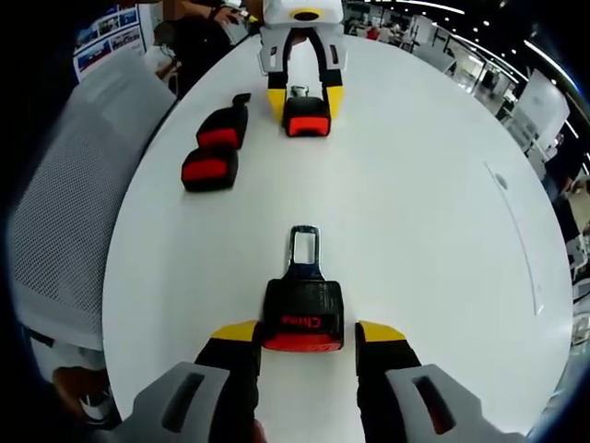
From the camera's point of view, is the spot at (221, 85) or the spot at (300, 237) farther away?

Probably the spot at (221, 85).

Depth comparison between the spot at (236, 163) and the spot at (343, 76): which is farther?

The spot at (343, 76) is further away.

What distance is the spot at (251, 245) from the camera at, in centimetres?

It's roughly 15.6 cm from the lens.

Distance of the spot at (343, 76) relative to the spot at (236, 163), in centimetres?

Estimated: 35.6 cm.

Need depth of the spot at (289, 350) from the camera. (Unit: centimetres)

That's 10.1 cm.

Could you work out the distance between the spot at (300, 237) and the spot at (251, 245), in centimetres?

Roughly 4.1 cm.

